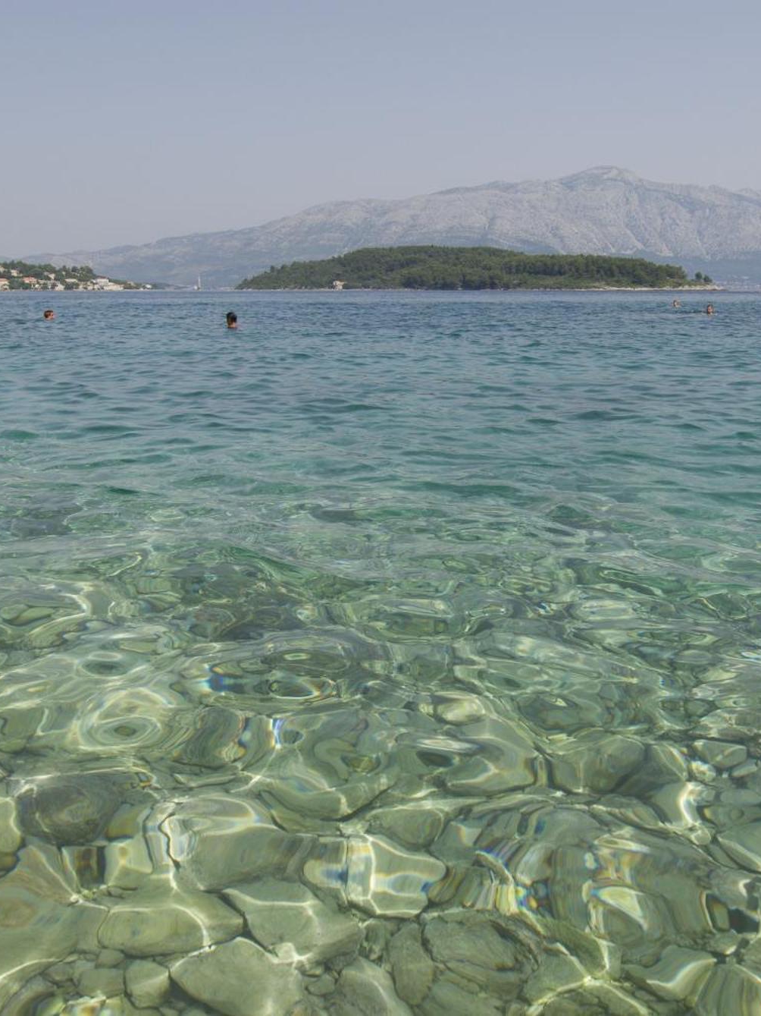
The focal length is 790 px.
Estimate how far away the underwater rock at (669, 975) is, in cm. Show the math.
Opposite edges: (633, 966), (696, 997)
Actual size ≈ 24.2 cm
Size in pixels = √((696 - 633)² + (997 - 966)²) = 70 px
Depth = focal length · actual size / size in pixels = 790 · 24.2 / 70 = 273.1 cm
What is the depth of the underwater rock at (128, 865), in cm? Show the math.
Opposite edges: (136, 834), (135, 888)
Actual size ≈ 21.8 cm
Size in pixels = √((136 - 135)² + (888 - 834)²) = 54 px
Depth = focal length · actual size / size in pixels = 790 · 21.8 / 54 = 318.9 cm
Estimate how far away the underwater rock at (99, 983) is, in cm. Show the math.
Opposite edges: (77, 986), (123, 986)
Actual size ≈ 15.4 cm
Size in pixels = 123 - 77 = 46 px
Depth = focal length · actual size / size in pixels = 790 · 15.4 / 46 = 264.5 cm
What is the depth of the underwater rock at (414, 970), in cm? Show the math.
Opposite edges: (396, 931), (423, 999)
Actual size ≈ 25.2 cm
Size in pixels = √((423 - 396)² + (999 - 931)²) = 73 px
Depth = focal length · actual size / size in pixels = 790 · 25.2 / 73 = 272.7 cm
